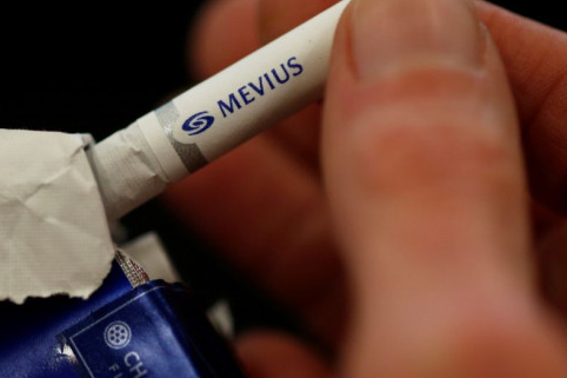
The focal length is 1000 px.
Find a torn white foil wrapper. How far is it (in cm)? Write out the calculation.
Position in the image: (31, 216)
Endpoints: (7, 130), (52, 294)
Apparent size = sqrt((52 - 7)^2 + (294 - 130)^2) = 170 px
Real size ≈ 1.8 cm
Distance = focal length * real size / apparent size = 1000 * 1.8 / 170 = 10.6 cm
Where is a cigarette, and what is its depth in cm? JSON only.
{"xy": [215, 114], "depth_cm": 11.0}
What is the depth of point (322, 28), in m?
0.107
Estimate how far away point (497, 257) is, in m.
0.087
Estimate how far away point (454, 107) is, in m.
0.093
